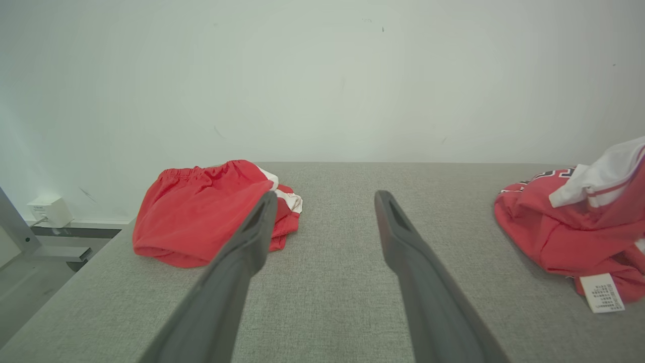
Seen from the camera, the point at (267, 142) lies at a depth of 632 millimetres.
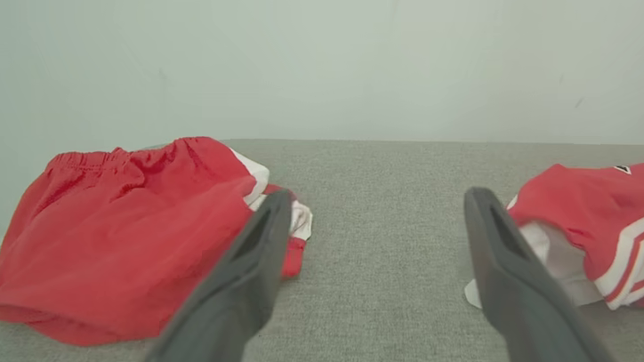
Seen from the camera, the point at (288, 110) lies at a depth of 628 millimetres.
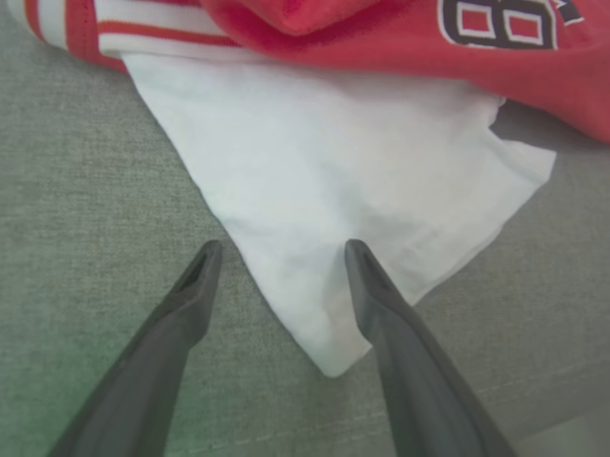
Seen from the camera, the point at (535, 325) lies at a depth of 145 millimetres.
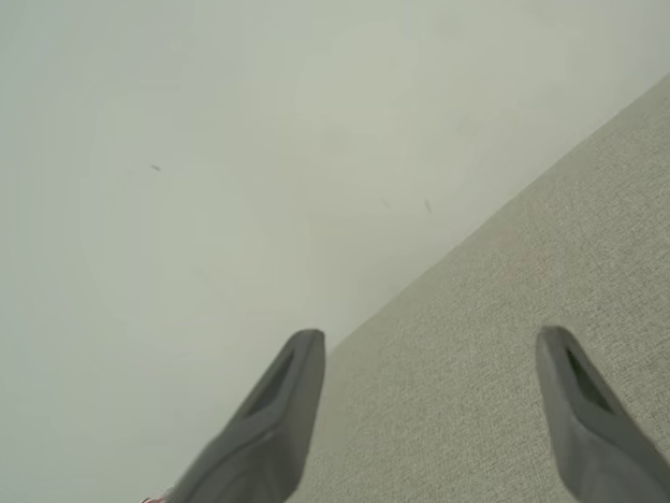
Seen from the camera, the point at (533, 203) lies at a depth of 393 millimetres.
